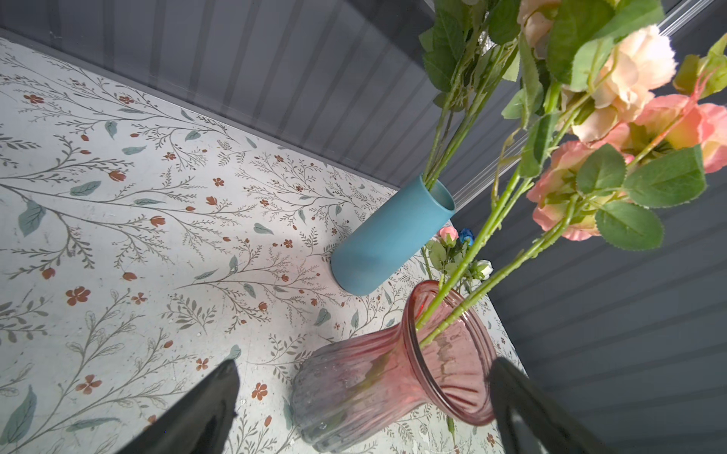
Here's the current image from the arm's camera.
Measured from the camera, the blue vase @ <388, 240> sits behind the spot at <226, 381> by 279 mm.
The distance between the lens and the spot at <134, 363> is 241 mm.
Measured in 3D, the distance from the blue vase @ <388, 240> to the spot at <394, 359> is 181 mm.
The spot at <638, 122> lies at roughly 195 mm from the camera.
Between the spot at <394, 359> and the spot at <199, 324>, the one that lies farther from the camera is the spot at <199, 324>.
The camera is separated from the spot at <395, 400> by 213 mm.
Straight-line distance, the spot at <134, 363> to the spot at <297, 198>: 319 mm.
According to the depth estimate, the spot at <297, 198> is 494 mm from the camera.
